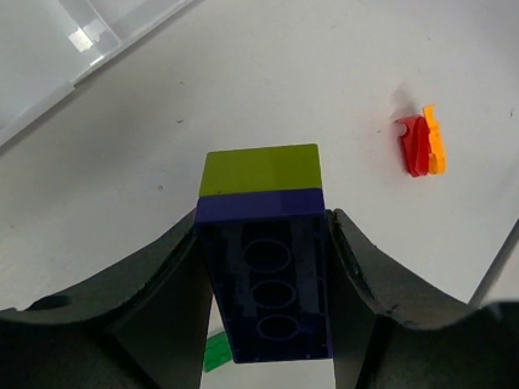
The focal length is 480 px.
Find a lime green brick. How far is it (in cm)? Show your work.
Location: (261, 169)
Edge pixels: (203, 174), (320, 165)
Size in the image = √((320 - 203)² + (174 - 165)²) = 117 px
Physical size ≈ 3.1 cm
Depth = focal length × physical size / size in the image = 480 × 3.1 / 117 = 12.7 cm
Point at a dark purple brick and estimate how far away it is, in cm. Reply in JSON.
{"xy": [264, 283], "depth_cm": 12.6}
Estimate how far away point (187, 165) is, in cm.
29.2
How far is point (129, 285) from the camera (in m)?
0.083
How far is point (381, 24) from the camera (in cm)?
39.0
